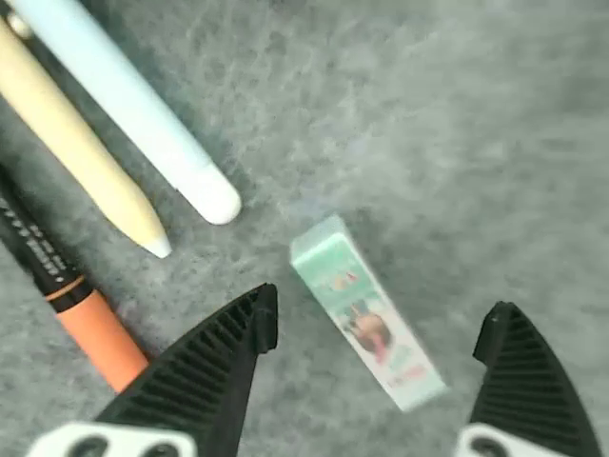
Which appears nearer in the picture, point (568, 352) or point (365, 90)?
point (365, 90)

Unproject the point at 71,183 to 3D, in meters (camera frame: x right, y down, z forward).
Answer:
(-0.066, -0.012, 0.117)

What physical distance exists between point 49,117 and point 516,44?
0.119 m

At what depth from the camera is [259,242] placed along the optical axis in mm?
125

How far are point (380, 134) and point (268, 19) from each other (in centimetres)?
4.1

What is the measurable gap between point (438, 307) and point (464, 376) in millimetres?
29

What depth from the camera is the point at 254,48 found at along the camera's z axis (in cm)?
10.9

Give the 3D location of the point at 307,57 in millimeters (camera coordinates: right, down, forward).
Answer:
(-2, -44, 110)

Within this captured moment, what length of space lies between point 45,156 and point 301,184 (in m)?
0.068

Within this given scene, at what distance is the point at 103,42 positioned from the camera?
99mm

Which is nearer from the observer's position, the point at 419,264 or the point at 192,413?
the point at 192,413

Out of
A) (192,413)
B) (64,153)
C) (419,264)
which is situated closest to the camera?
(192,413)

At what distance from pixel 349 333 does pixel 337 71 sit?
70 mm

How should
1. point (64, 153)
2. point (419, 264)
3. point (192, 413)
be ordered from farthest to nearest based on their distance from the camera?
point (419, 264)
point (64, 153)
point (192, 413)

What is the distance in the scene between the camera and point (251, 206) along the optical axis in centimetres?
12.1

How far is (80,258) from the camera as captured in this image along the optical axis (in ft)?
0.406

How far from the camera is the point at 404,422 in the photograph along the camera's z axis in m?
0.150

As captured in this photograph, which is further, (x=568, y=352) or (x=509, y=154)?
(x=568, y=352)

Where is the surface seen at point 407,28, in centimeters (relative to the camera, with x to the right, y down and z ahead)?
(2.4, -5.1, 11.0)

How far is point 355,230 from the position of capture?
0.125m

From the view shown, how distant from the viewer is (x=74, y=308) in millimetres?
116

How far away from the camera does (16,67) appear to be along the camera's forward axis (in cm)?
10.0
